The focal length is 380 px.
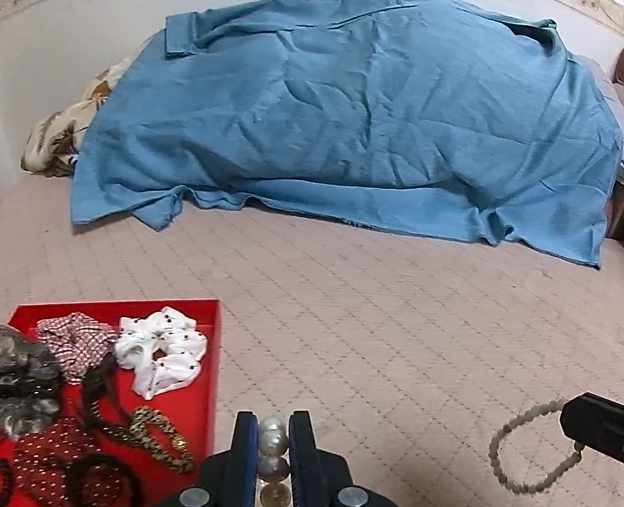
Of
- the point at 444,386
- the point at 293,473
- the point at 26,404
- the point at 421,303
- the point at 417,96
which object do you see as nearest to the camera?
the point at 293,473

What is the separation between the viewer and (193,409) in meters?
0.285

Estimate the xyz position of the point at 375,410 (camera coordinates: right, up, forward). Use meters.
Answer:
(0.058, -0.133, 0.307)

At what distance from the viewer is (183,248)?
0.494 m

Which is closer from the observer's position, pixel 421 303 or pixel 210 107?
pixel 421 303

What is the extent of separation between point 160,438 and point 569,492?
363 mm

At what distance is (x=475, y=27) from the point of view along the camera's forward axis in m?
0.595

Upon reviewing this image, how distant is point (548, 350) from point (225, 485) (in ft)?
1.426

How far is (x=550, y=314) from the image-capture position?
1.420 ft

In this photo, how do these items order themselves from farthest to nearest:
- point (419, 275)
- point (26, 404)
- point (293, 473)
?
point (419, 275) > point (26, 404) > point (293, 473)

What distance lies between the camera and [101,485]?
200mm

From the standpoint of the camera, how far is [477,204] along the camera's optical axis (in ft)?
2.012

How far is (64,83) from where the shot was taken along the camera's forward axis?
0.818m

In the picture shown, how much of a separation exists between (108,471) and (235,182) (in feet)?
1.581

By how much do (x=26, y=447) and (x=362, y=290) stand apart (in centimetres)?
37.6

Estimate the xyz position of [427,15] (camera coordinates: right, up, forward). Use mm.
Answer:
(230, 471, 611)

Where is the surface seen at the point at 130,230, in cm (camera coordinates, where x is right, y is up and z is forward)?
(-26.7, 4.3, 52.5)

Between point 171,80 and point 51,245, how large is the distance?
39.1cm

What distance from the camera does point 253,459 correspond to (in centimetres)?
8.8

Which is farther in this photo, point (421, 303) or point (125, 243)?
point (125, 243)

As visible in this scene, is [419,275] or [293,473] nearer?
[293,473]

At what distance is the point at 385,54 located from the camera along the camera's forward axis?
0.571m

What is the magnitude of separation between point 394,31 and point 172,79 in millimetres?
425
